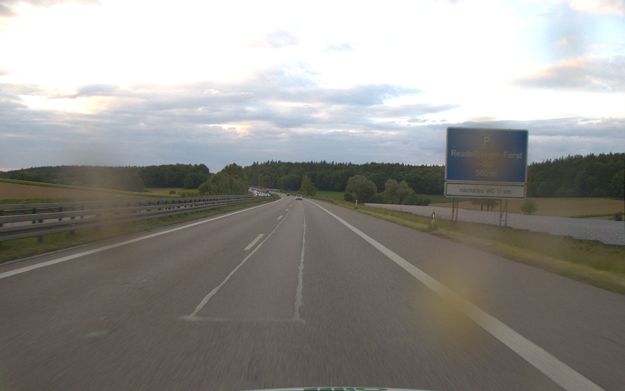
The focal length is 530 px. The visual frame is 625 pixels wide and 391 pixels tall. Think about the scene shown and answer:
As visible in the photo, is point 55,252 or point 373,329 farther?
point 55,252

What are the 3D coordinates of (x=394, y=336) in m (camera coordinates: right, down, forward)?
(0.84, 1.50, 5.76)

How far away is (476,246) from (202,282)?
994 cm

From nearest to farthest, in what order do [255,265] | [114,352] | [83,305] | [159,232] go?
[114,352] < [83,305] < [255,265] < [159,232]

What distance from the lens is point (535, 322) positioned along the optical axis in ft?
21.1

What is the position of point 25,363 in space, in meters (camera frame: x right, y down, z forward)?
(-2.60, 1.45, 4.69)

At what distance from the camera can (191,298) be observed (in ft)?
25.4

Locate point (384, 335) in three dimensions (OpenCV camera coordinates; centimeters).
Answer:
(73, 150, 576)

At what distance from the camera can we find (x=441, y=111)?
2557 centimetres

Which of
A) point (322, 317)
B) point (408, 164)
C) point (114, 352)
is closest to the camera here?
point (114, 352)

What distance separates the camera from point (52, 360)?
4798 millimetres

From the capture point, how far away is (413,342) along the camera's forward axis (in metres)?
5.49

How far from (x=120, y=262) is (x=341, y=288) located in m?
5.66

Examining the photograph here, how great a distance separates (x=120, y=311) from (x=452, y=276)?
6.04 meters

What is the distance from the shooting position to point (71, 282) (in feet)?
29.1

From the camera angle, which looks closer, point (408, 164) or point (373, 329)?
point (373, 329)

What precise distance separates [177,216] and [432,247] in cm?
1844

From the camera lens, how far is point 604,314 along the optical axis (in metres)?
6.91

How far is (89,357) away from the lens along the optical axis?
4.92 metres

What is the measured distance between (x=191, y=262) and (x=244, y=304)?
15.9ft

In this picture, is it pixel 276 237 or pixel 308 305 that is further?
pixel 276 237

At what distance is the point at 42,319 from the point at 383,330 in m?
4.11

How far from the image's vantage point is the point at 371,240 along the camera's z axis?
57.7 feet
